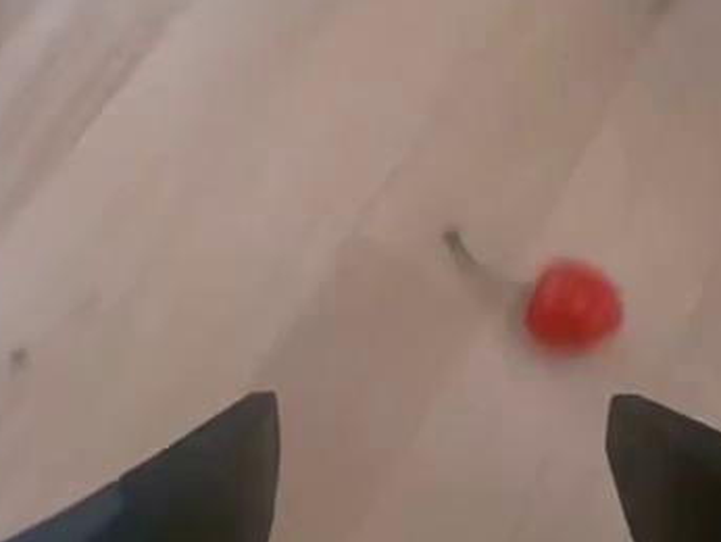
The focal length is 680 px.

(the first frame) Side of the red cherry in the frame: right.
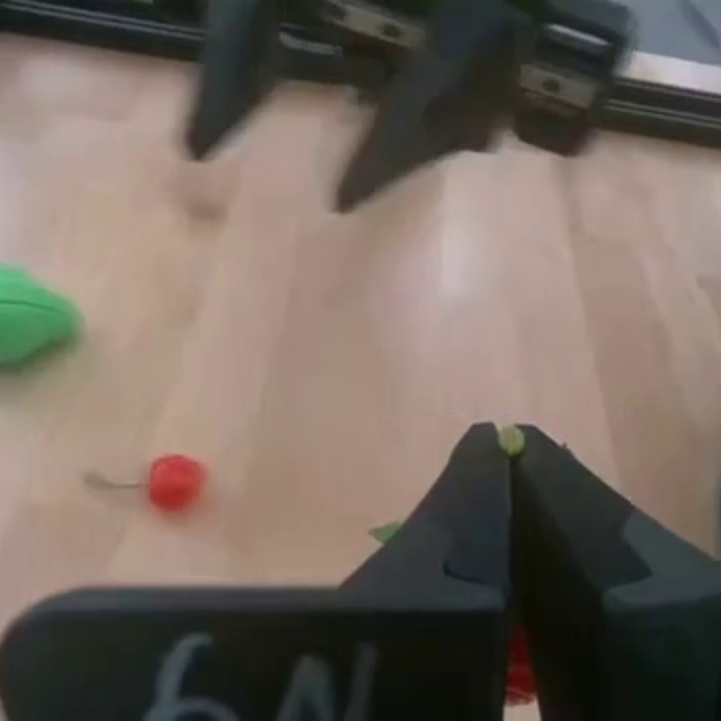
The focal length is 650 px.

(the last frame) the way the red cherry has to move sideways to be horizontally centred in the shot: right.
